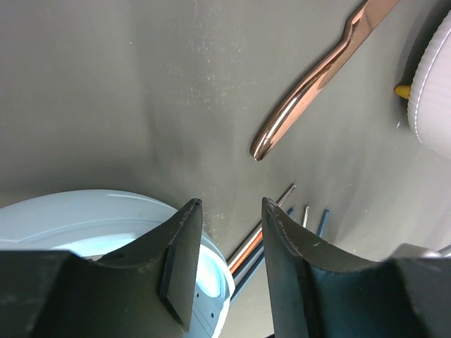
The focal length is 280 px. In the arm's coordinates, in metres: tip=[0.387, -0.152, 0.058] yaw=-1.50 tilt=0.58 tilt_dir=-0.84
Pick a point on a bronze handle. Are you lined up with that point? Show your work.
Bronze handle: at (310, 80)
Spot straight below the gripper: (203, 171)
Offset right in the image ≈ 0.075 m
Offset up in the image ≈ 0.051 m
Image right, in the arm's axes = (cos(yaw), sin(yaw)) = (cos(-1.50), sin(-1.50)) = (0.071, -0.997)
Image up, in the arm's axes = (-sin(yaw), cos(yaw)) = (0.997, 0.071)
Move = offset right × image right + offset up × image up = 0.075 × (0.071, -0.997) + 0.051 × (0.997, 0.071) = (0.056, -0.071) m
Target = tip + move = (0.387, -0.152) + (0.056, -0.071) = (0.443, -0.223) m
Distance to move = √(0.056² + (-0.071)²) = 0.090 m
Lined up (within 0.02 m)? 0.090 ≥ 0.02, so no
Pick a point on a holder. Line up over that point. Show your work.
Holder: at (433, 84)
Spot straight below the gripper: (203, 171)
Offset right in the image ≈ 0.161 m
Offset up in the image ≈ 0.045 m
Image right, in the arm's axes = (cos(yaw), sin(yaw)) = (cos(-1.50), sin(-1.50)) = (0.071, -0.997)
Image up, in the arm's axes = (-sin(yaw), cos(yaw)) = (0.997, 0.071)
Move = offset right × image right + offset up × image up = 0.161 × (0.071, -0.997) + 0.045 × (0.997, 0.071) = (0.056, -0.157) m
Target = tip + move = (0.387, -0.152) + (0.056, -0.157) = (0.443, -0.309) m
Distance to move = √(0.056² + (-0.157)²) = 0.167 m
Lined up to begin with (within 0.02 m)? 0.167 ≥ 0.02, so no
